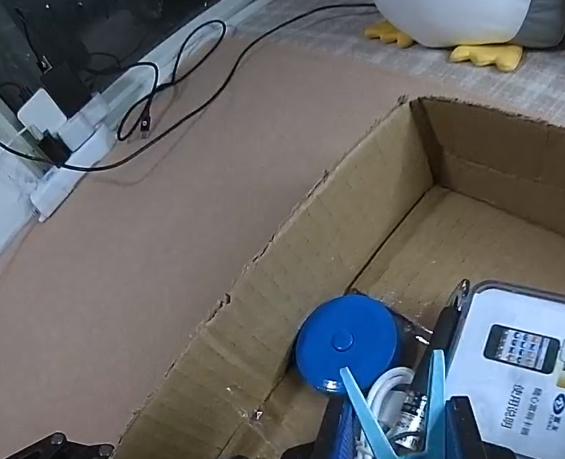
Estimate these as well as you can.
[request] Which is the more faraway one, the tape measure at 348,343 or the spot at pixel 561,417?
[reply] It would be the tape measure at 348,343.
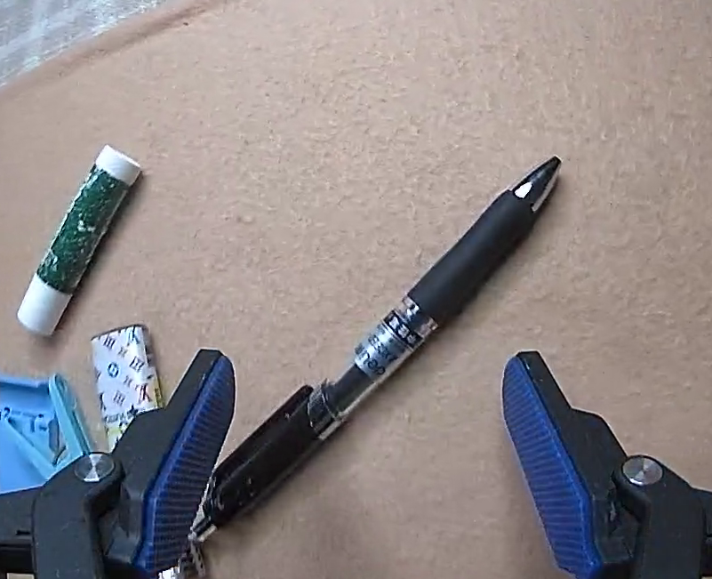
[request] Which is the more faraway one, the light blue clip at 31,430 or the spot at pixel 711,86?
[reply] It would be the light blue clip at 31,430.
